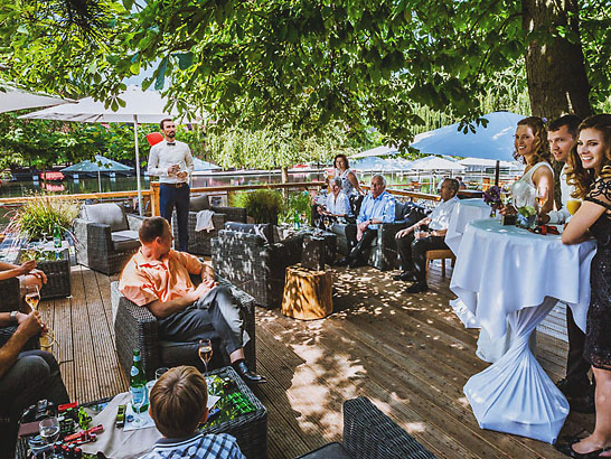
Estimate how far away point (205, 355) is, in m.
2.283
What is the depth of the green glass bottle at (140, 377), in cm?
201.8
